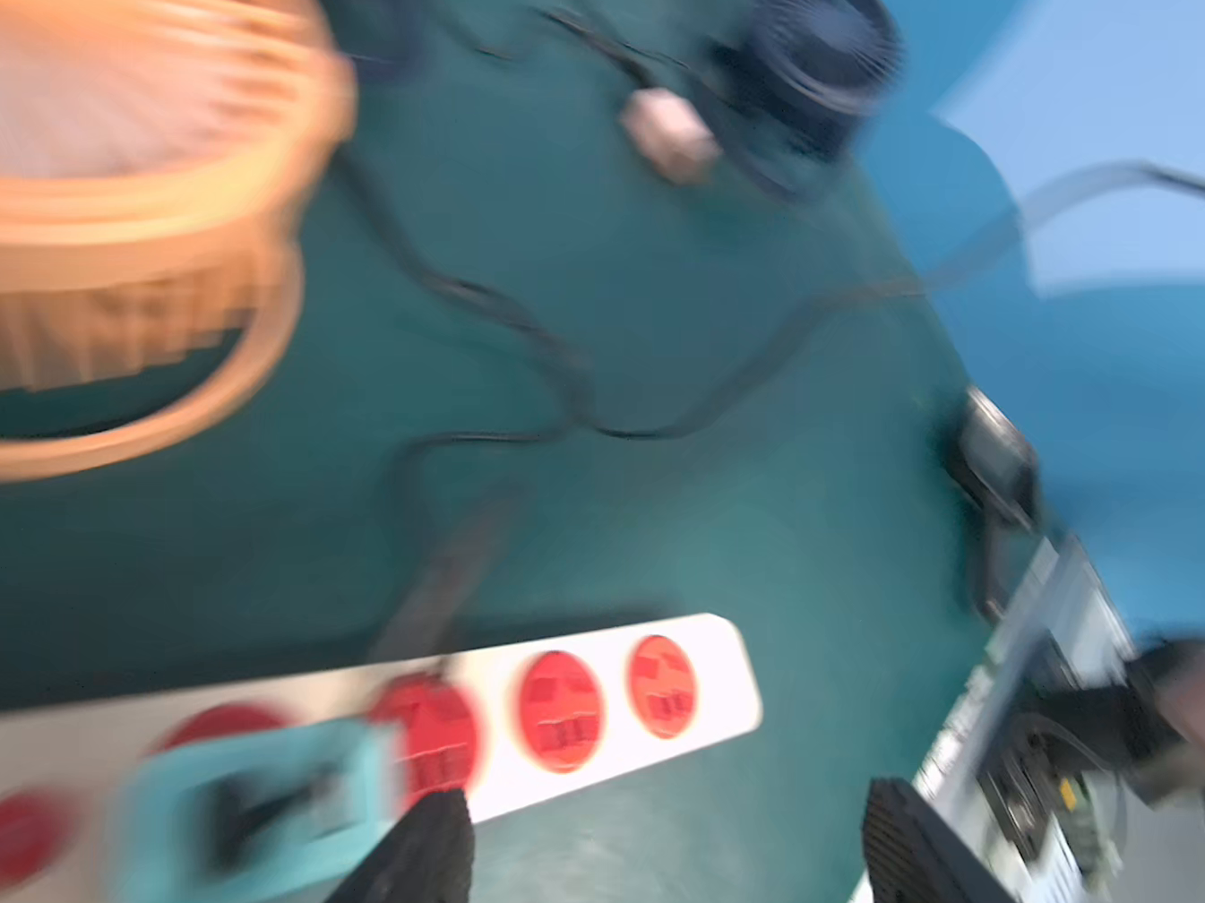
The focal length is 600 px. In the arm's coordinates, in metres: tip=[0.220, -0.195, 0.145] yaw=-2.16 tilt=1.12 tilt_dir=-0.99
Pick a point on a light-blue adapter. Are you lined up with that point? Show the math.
Light-blue adapter: at (251, 809)
Going straight down, the gripper lands at: (402, 793)
Gap right in the image ≈ -0.043 m
Gap up in the image ≈ -0.004 m
Image right, in the arm's axes = (cos(yaw), sin(yaw)) = (cos(-2.16), sin(-2.16)) = (-0.556, -0.831)
Image up, in the arm's axes = (-sin(yaw), cos(yaw)) = (0.831, -0.556)
Move = gap right * image right + gap up * image up = -0.043 * (-0.556, -0.831) + (-0.004) * (0.831, -0.556) = (0.021, 0.038) m
Goal = tip + move = (0.220, -0.195) + (0.021, 0.038) = (0.241, -0.157) m
Length of the move = sqrt(0.021^2 + 0.038^2) = 0.043 m
Lined up (within 0.02 m)? 0.043 >= 0.02, so no
